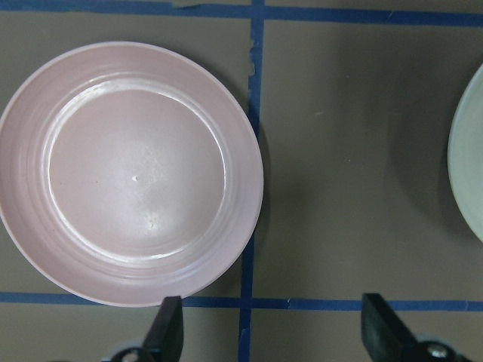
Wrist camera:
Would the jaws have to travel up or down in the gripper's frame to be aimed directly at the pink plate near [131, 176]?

up

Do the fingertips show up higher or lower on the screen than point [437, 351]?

higher

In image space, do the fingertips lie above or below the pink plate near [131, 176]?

below

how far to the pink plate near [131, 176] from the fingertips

17.4 cm

